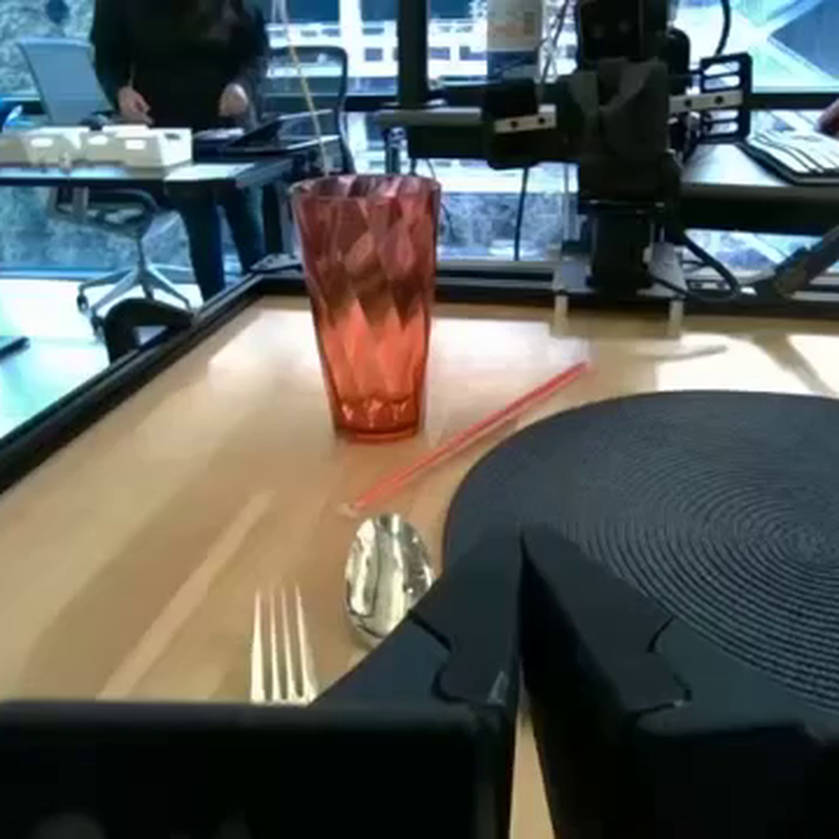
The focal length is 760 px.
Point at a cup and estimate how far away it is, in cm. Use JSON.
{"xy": [367, 213], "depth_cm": 44.4}
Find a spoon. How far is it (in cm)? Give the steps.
Pixel: (388, 572)
Endpoints: (348, 610), (417, 531)
Apparent size = √((417 − 348)² + (610 − 531)²) = 105 px
True size ≈ 5.1 cm
Distance from the camera = focal length × true size ÷ apparent size = 760 × 5.1 ÷ 105 = 36.9 cm
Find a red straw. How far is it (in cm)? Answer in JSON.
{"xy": [392, 485], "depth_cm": 47.0}
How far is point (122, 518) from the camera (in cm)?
43.5
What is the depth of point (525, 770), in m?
0.274
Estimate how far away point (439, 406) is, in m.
0.571
